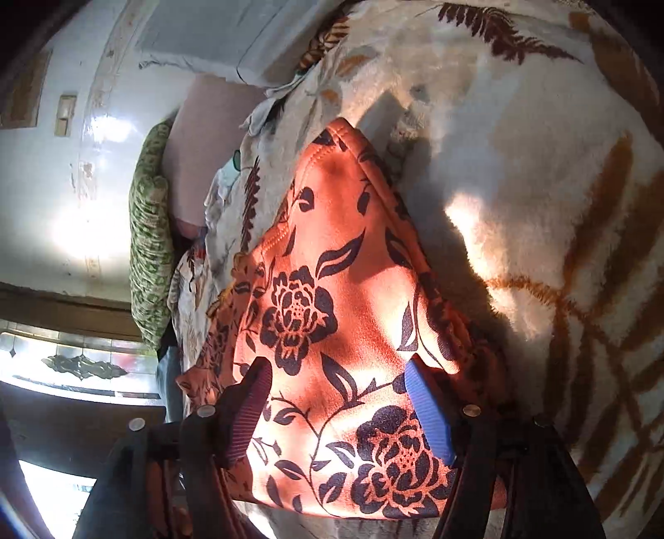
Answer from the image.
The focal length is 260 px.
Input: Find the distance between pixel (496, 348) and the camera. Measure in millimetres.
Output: about 87 millimetres
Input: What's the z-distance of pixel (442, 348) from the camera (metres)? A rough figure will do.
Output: about 0.09 metres
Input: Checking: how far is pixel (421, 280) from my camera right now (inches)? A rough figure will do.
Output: about 4 inches
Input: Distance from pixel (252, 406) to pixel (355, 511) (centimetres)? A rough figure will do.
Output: about 10 centimetres
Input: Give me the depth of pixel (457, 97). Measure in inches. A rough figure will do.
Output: about 4 inches
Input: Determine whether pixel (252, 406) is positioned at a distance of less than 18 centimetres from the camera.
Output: yes
